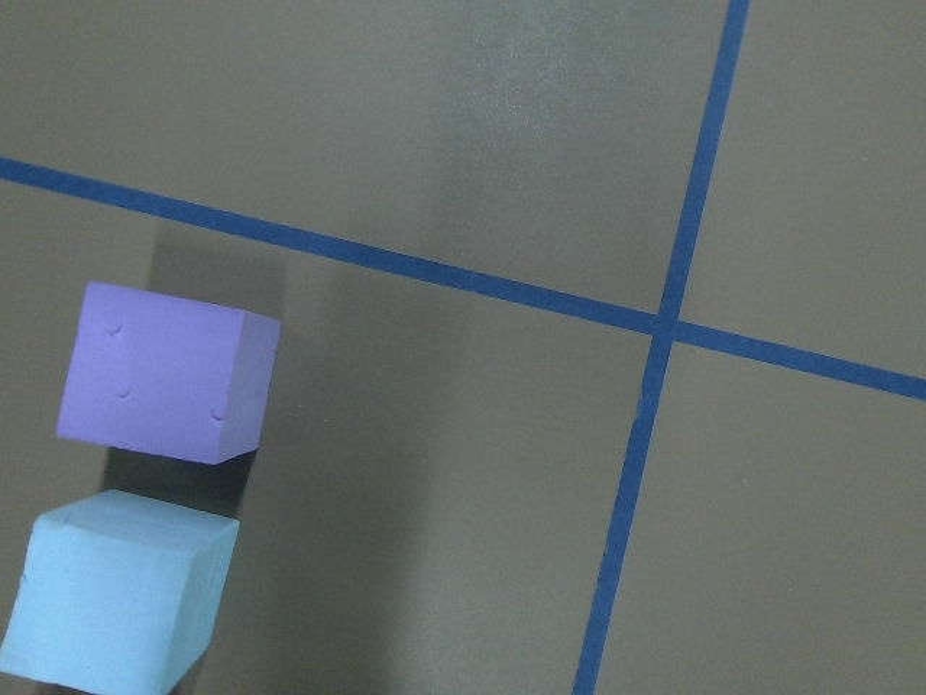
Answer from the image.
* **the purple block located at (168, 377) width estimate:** 8.0 cm.
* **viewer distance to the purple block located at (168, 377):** 25.6 cm.
